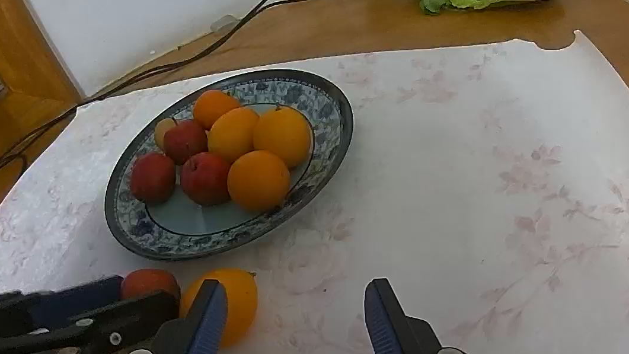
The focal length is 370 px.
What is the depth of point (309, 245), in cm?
18.4
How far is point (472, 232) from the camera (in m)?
0.159
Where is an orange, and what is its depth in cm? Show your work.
Pixel: (282, 131)
Opposite edges: (258, 119), (309, 148)
Span in pixels = √((309 − 258)² + (148 − 119)²) = 59 px
Real span ≈ 3.3 cm
Distance = focal length × real span / span in pixels = 370 × 3.3 / 59 = 20.7 cm
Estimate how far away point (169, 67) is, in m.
0.419
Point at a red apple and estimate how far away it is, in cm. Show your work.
Pixel: (206, 172)
Opposite edges: (205, 152), (205, 205)
Span in pixels = 205 − 152 = 53 px
Real span ≈ 3.0 cm
Distance = focal length × real span / span in pixels = 370 × 3.0 / 53 = 20.9 cm
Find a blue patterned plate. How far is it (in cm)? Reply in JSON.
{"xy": [173, 230], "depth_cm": 20.8}
